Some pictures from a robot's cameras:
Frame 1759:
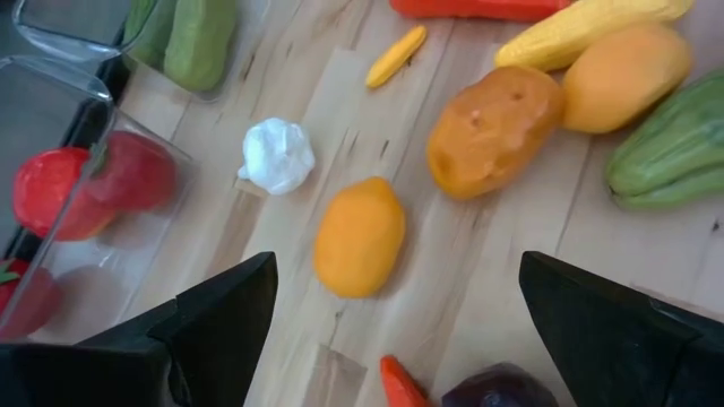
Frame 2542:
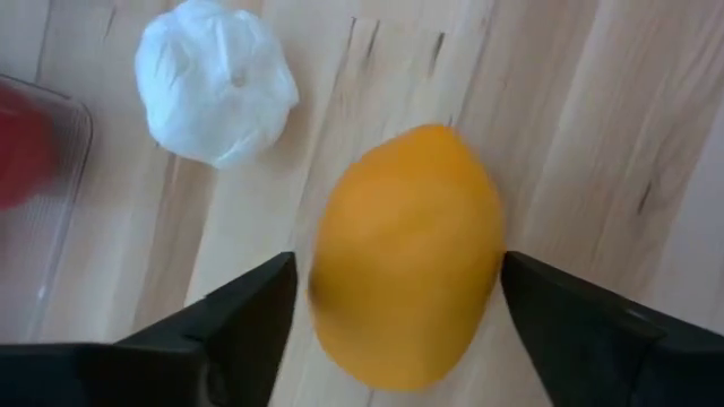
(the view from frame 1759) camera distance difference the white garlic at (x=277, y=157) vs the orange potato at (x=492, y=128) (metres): 0.05
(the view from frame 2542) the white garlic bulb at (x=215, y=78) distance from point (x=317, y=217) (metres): 0.07
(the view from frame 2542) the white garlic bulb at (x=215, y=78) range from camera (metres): 0.12
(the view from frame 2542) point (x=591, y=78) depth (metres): 0.13
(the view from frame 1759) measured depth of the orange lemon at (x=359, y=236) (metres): 0.22
